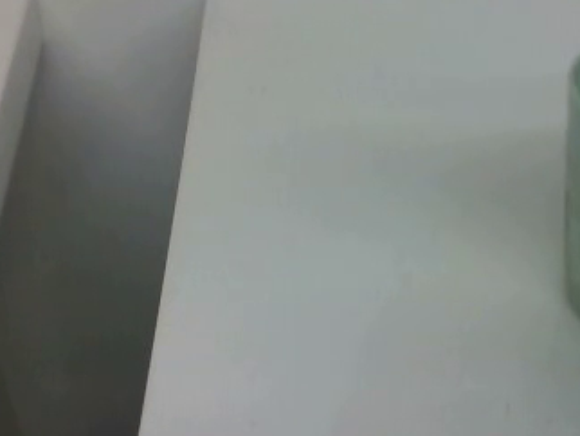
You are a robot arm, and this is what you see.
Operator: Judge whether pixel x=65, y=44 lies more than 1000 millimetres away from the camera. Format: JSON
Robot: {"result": false}
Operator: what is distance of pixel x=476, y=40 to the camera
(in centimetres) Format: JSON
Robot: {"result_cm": 56.9}
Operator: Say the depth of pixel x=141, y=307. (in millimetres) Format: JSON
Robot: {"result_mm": 775}
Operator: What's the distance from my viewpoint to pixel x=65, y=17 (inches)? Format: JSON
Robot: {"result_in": 25.3}
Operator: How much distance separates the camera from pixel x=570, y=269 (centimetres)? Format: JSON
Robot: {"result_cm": 37.6}
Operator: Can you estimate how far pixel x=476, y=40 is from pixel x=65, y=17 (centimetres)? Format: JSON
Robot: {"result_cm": 23.9}
